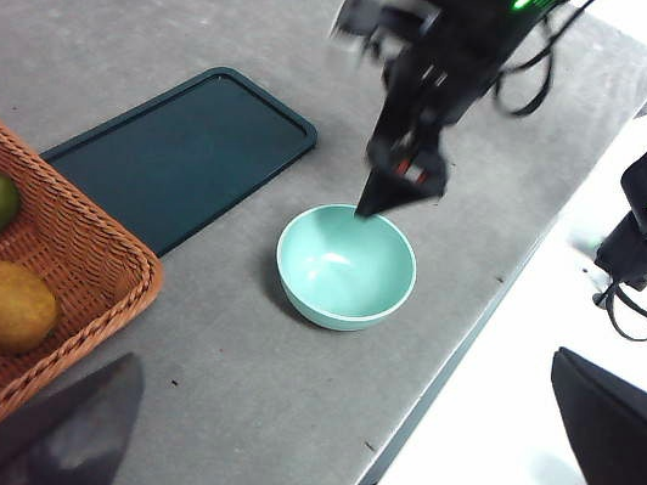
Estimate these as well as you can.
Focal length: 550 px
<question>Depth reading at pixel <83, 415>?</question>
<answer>10.1 centimetres</answer>
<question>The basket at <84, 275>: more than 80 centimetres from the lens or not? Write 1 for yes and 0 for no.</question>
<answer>0</answer>
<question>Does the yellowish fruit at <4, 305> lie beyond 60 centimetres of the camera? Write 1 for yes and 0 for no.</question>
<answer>0</answer>
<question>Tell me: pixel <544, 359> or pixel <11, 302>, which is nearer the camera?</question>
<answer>pixel <11, 302></answer>
